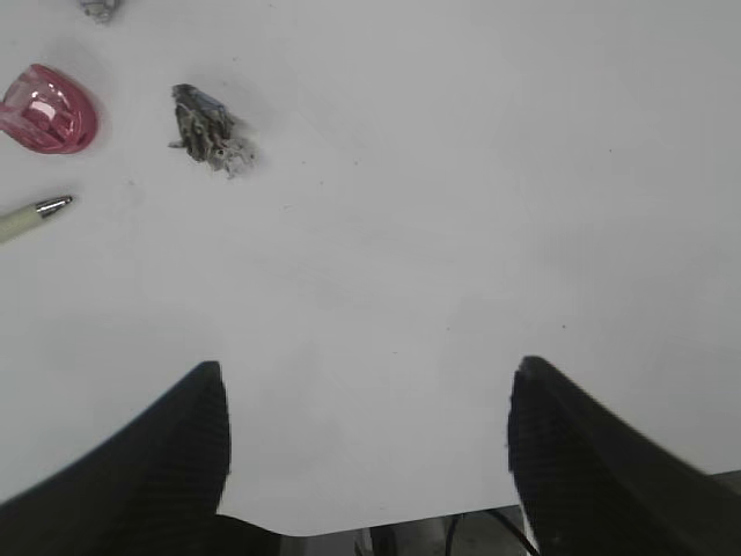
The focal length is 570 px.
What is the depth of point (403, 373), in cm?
32.4
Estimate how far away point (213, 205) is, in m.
0.304
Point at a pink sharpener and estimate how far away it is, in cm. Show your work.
Position in the image: (48, 112)
Endpoints: (29, 149), (70, 81)
Span in pixels = √((70 − 29)² + (149 − 81)²) = 79 px
Actual span ≈ 3.8 cm
Distance from the camera = focal length × actual span ÷ span in pixels = 570 × 3.8 ÷ 79 = 27.4 cm
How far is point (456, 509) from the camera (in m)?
0.340
